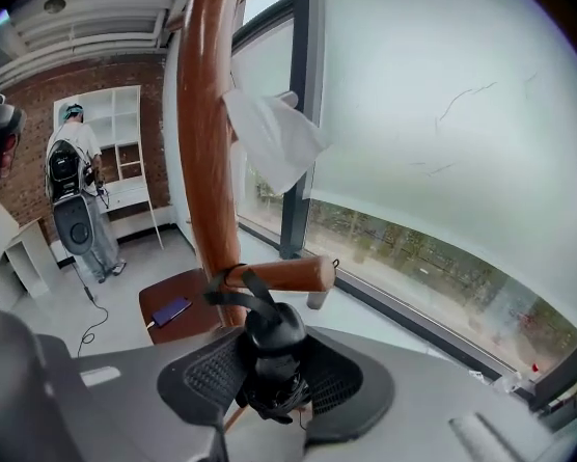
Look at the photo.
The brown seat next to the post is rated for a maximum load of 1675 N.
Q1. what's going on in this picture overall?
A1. A gripper holds something black near a wooden post with a white cloth hanging on it, in a room with big windows and a person wearing a backpack in the background.

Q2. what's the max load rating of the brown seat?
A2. The brown seat is rated for a maximum load of 1675 N.

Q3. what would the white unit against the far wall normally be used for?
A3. storing or displaying things

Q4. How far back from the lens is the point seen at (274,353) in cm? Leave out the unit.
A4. 7.1

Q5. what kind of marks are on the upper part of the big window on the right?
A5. thin, dark, crack-like lines

